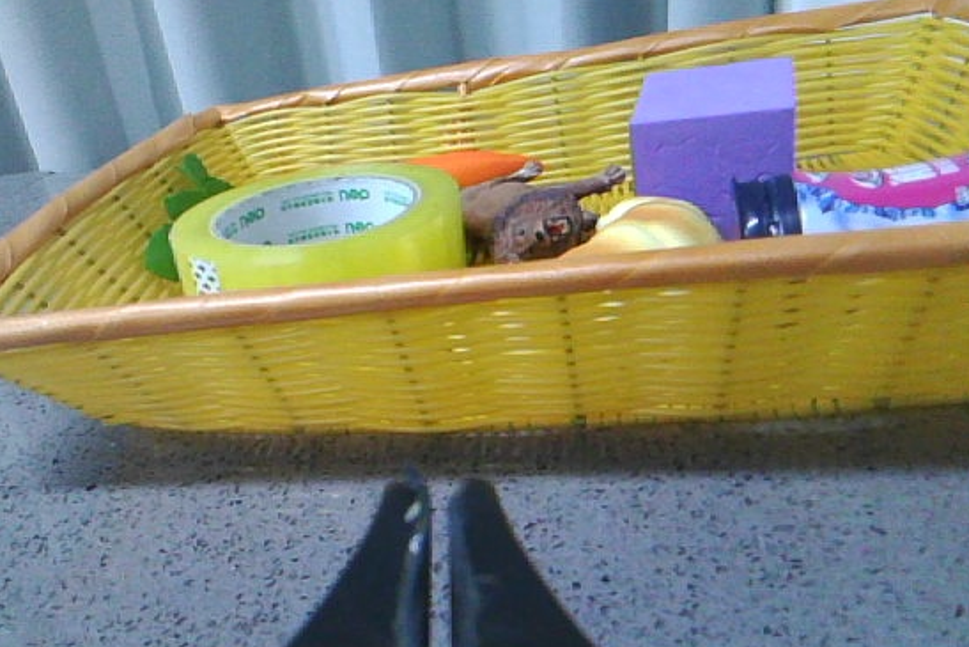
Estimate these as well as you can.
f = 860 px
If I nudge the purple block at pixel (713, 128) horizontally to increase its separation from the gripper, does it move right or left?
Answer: right
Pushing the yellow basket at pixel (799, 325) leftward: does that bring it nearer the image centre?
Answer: yes
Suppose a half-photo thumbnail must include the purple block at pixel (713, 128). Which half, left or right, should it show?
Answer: right
